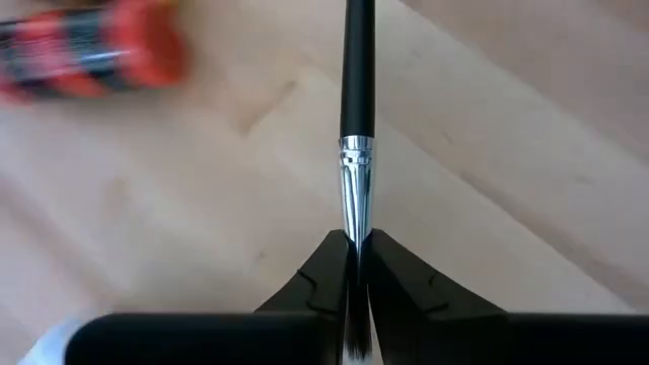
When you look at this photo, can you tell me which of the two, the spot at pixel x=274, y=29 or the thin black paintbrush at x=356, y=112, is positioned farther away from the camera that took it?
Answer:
The spot at pixel x=274, y=29
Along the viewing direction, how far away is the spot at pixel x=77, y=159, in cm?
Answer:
15.2 cm
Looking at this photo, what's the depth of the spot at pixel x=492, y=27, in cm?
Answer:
13.9 cm
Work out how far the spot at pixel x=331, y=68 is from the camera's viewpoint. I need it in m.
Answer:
0.144 m
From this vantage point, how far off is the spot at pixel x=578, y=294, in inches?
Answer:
4.9 in
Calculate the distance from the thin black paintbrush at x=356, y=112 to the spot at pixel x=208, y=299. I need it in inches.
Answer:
3.9 in
